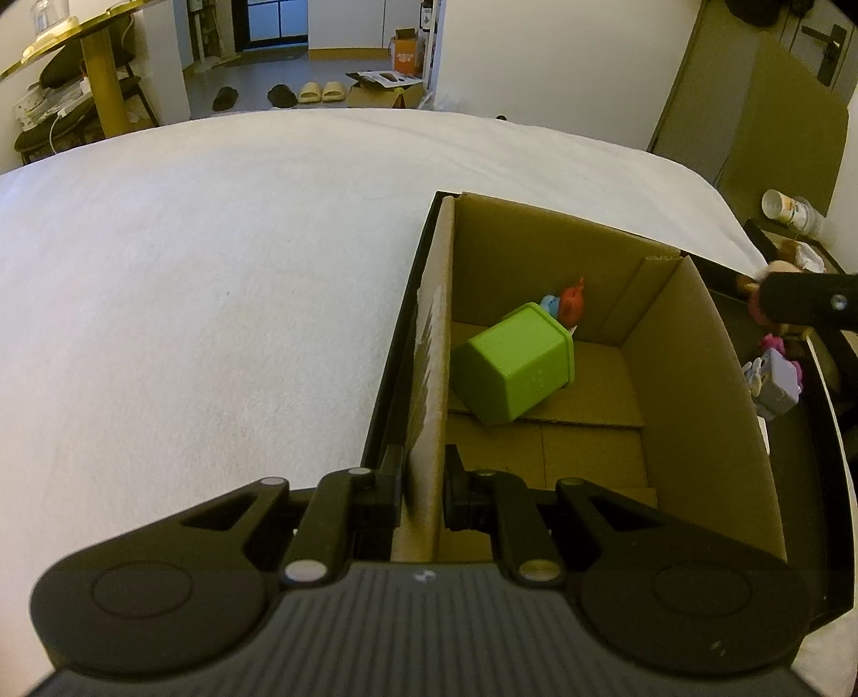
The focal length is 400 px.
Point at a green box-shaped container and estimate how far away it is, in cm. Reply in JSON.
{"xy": [514, 369], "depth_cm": 18.9}
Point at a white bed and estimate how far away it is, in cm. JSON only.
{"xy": [214, 295], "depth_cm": 27.6}
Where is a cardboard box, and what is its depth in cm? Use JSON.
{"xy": [692, 386], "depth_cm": 18.8}
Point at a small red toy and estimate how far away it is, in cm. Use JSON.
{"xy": [572, 302], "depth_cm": 21.7}
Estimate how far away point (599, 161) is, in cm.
45.7
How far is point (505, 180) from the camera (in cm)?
40.0
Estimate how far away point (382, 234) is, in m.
0.327
